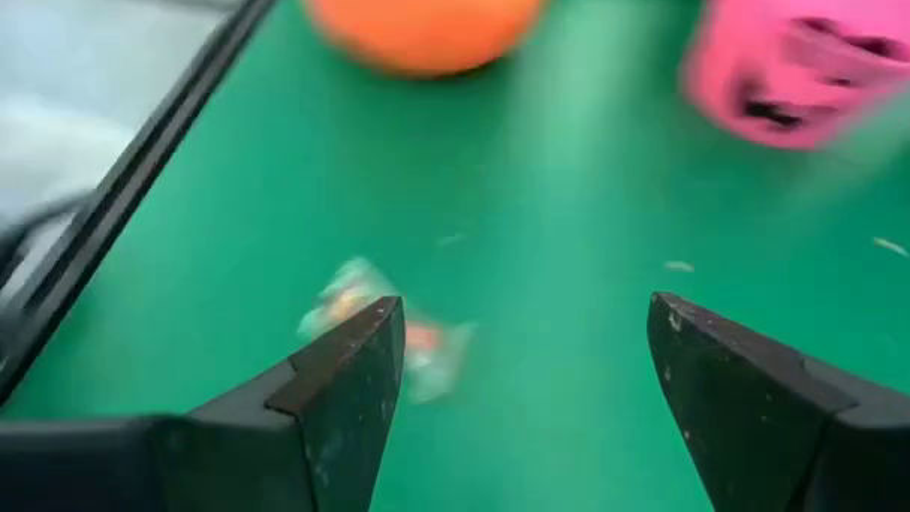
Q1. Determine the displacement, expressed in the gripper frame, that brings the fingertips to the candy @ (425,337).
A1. Left 1.3 inches; down 2.6 inches; forward 3.9 inches

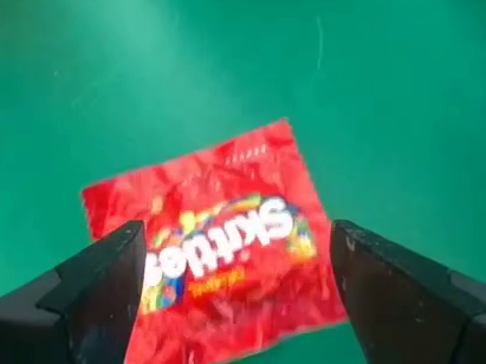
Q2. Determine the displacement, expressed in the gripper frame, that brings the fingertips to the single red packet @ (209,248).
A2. Left 0.3 inches; down 0.7 inches; forward 1.0 inches

